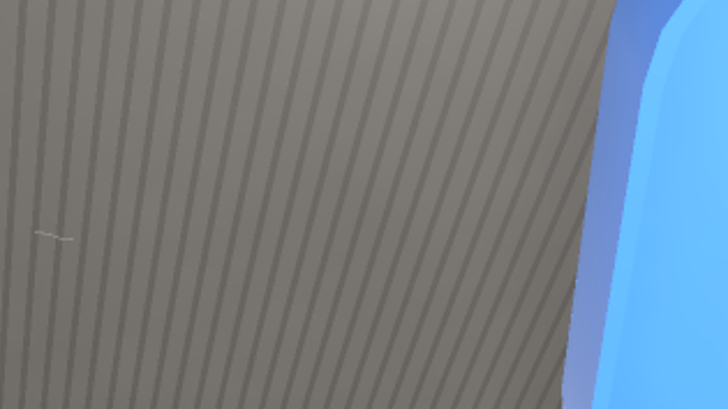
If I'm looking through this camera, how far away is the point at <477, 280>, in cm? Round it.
43 cm.
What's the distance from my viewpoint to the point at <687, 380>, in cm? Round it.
46 cm.
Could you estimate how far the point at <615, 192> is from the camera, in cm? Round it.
36 cm.
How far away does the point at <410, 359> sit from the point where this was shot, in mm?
454 mm.
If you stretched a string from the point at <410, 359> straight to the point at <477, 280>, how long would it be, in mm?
53 mm.
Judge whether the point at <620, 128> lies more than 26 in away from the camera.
No.
